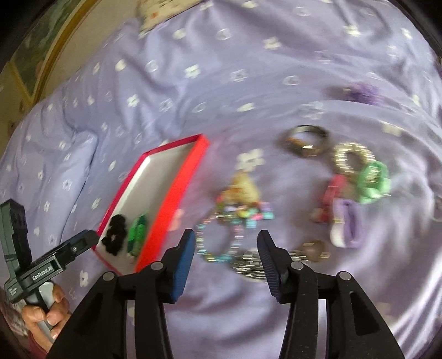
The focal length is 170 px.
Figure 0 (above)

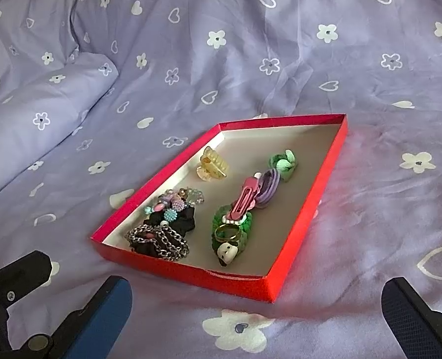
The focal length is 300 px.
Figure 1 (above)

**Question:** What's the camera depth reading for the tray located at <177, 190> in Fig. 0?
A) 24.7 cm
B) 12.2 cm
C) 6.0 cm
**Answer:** A) 24.7 cm

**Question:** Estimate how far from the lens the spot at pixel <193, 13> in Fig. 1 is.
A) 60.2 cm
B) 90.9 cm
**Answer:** A) 60.2 cm

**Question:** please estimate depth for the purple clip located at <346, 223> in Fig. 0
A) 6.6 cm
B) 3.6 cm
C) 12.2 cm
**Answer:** C) 12.2 cm

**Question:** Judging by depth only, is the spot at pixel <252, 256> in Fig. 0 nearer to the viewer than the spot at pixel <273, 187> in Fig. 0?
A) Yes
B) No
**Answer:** A) Yes

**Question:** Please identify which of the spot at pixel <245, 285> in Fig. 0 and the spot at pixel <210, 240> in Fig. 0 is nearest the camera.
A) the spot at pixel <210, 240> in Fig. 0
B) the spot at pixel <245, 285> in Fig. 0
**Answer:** B) the spot at pixel <245, 285> in Fig. 0

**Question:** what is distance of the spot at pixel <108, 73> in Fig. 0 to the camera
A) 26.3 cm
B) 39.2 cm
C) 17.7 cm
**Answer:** B) 39.2 cm

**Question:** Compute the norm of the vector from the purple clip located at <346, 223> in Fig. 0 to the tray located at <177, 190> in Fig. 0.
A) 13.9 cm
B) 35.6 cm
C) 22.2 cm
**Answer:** C) 22.2 cm

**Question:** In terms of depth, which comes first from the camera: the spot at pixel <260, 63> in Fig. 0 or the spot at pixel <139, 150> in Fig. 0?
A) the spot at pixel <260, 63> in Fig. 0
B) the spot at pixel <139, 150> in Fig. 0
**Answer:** A) the spot at pixel <260, 63> in Fig. 0

